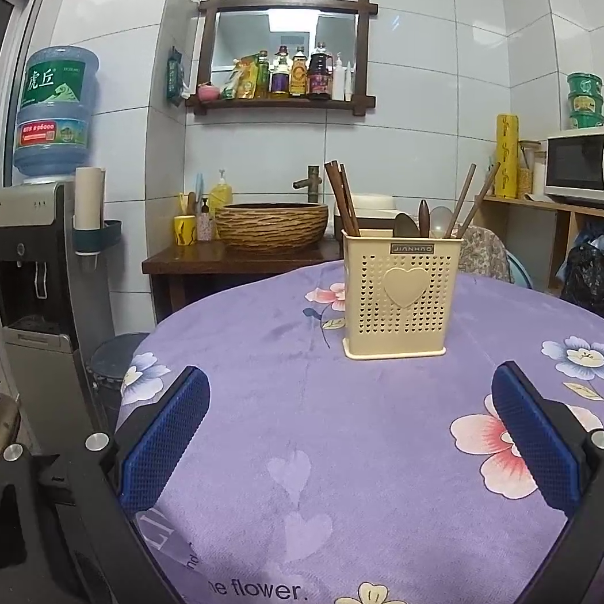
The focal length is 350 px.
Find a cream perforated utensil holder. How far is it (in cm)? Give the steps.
Location: (400, 296)
Endpoints: (345, 294), (452, 295)
Size in the image = sqrt((452 - 345)^2 + (295 - 294)^2) = 107 px
Physical size: about 13.0 cm
Depth = focal length * physical size / size in the image = 350 * 13.0 / 107 = 42.5 cm
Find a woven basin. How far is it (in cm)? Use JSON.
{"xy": [272, 224], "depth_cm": 98.6}
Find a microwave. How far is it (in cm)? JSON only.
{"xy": [597, 165], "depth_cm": 86.9}
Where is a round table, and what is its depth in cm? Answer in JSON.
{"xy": [247, 341], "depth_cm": 45.1}
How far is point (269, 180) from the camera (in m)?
1.361
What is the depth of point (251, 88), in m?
1.183
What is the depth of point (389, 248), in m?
0.392
